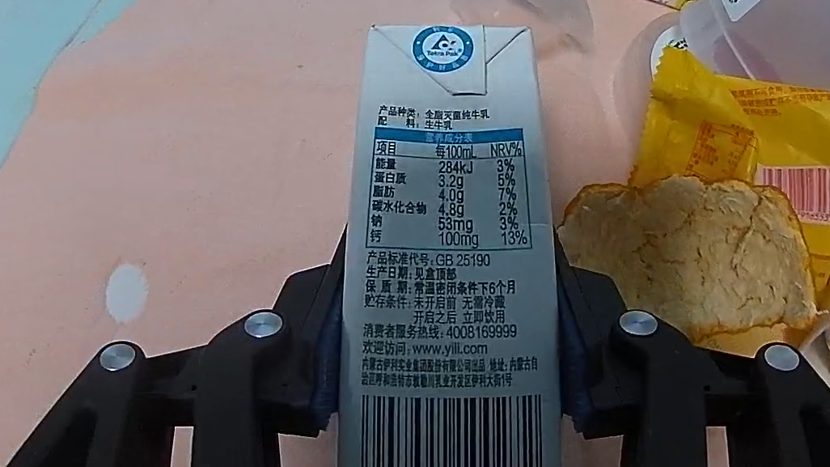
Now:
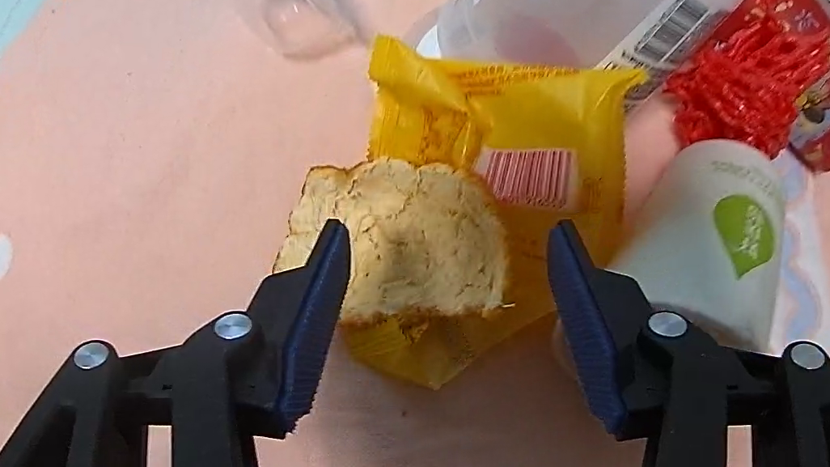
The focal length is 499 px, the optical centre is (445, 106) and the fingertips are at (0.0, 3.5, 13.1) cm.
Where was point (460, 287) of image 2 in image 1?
[741, 301]
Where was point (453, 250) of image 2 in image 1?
[732, 266]
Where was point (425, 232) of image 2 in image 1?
[700, 250]
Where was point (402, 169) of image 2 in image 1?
[691, 187]
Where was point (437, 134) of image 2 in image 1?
[711, 151]
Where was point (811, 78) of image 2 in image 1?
out of view
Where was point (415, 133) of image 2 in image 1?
[686, 149]
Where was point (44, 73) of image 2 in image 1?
[168, 58]
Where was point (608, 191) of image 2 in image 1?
out of view
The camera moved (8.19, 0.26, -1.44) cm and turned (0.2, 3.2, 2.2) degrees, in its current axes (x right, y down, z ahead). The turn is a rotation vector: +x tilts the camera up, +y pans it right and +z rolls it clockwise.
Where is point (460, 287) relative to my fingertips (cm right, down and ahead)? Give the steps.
In image 1: (741, 301)
Lens distortion: too large to triangulate
Estimated depth ≈ 13.0 cm
Right of the camera ≈ 0.4 cm
Down from the camera ≈ 4.9 cm
From the fingertips = (right, down, depth) − fingertips = (0.4, 4.9, 13.0) − (0.0, 3.5, 13.1) = (0.4, 1.4, -0.1) cm
Between the fingers? maybe
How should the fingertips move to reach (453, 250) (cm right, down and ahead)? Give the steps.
In image 1: (732, 266)
Lens distortion: too large to triangulate
Estimated depth ≈ 13.7 cm
Right of the camera = (x − centre x) × depth / focal length = (453 − 445) × 13.7 / 499 = 0.2 cm
Down from the camera = (y − centre y) × depth / focal length = (250 − 106) × 13.7 / 499 = 4.0 cm
From the fingertips = (right, down, depth) − fingertips = (0.2, 4.0, 13.7) − (0.0, 3.5, 13.1) = (0.2, 0.5, 0.6) cm
Between the fingers? yes
